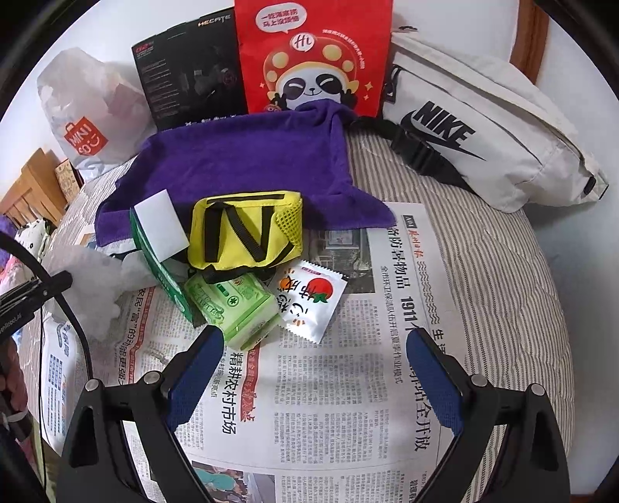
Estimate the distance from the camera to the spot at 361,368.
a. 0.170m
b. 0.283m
a. 0.170m

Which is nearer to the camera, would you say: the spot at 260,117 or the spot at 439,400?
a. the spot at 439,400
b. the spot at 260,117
a. the spot at 439,400

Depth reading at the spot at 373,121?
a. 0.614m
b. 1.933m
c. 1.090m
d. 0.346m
d. 0.346m

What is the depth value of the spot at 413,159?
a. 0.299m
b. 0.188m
a. 0.299m

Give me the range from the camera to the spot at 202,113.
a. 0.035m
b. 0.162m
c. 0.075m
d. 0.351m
d. 0.351m

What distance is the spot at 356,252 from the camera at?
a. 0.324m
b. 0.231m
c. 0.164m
b. 0.231m

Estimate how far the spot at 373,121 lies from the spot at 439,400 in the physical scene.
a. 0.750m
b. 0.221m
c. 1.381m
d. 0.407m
d. 0.407m

